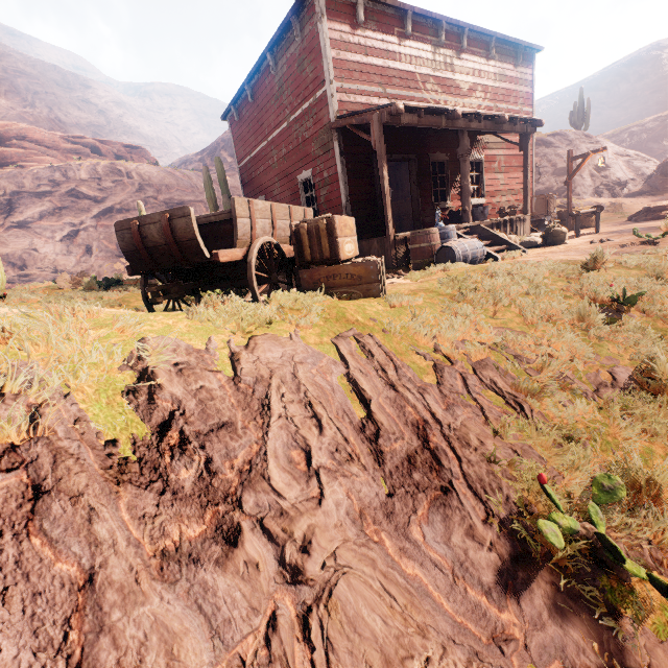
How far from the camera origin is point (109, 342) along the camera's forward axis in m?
2.04

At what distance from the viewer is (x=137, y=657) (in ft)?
3.74

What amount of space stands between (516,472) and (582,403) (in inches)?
44.7

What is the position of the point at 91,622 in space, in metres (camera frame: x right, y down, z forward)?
(-0.83, 0.98, 1.14)

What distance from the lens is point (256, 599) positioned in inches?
55.9

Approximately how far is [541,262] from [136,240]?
664 cm

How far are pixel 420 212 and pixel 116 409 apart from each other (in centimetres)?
1101

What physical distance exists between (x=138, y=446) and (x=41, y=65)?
350 feet

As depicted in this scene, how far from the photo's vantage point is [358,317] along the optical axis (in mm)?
3283

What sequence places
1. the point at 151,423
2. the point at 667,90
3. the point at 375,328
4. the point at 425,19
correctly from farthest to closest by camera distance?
the point at 667,90 > the point at 425,19 > the point at 375,328 > the point at 151,423

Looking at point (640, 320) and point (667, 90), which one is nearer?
point (640, 320)

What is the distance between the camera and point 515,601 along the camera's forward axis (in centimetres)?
177

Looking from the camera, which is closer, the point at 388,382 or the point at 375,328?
the point at 388,382

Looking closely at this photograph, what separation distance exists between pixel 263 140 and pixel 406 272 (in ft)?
29.2

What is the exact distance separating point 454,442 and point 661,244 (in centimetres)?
865

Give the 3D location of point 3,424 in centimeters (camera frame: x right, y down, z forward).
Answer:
(-130, 36, 132)

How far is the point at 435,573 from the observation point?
1785mm

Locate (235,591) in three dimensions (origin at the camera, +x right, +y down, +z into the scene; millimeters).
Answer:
(-417, 1088, 1412)

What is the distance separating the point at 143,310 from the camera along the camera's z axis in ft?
23.5

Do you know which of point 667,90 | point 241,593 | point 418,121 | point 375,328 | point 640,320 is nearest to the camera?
point 241,593

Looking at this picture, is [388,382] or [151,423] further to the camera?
[388,382]

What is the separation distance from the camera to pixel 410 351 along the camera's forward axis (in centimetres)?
315

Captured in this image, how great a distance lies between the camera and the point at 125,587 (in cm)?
125
